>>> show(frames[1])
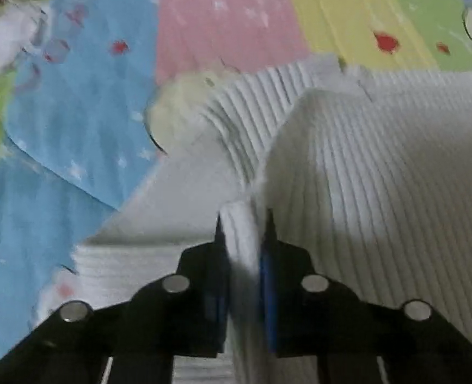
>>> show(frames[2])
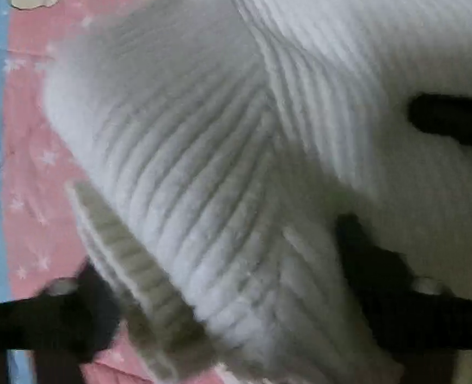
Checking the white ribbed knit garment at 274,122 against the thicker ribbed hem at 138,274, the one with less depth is the thicker ribbed hem.
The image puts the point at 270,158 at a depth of 0.101 meters.
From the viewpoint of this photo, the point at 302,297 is 0.082 meters away.
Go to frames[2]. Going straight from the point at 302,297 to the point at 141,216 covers 0.047 meters.
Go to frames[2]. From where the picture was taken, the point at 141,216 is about 0.087 meters away.
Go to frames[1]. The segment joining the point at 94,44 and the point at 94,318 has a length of 0.220 meters.
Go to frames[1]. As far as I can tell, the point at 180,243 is 0.150 meters from the camera.
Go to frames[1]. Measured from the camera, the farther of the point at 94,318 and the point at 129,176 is the point at 129,176.
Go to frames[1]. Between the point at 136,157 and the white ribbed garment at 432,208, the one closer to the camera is the white ribbed garment at 432,208.
